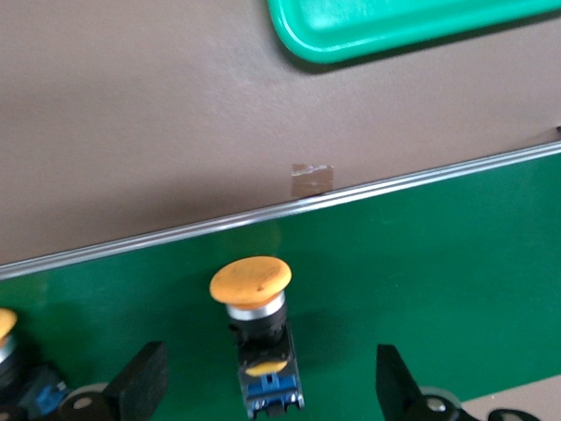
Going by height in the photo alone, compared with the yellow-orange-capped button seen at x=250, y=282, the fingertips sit lower.
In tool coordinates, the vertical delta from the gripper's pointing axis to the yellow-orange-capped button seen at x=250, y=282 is 0.030 m up.
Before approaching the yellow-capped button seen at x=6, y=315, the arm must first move 0.134 m left and 0.013 m up.
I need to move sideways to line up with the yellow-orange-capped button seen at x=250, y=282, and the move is 0.012 m left.
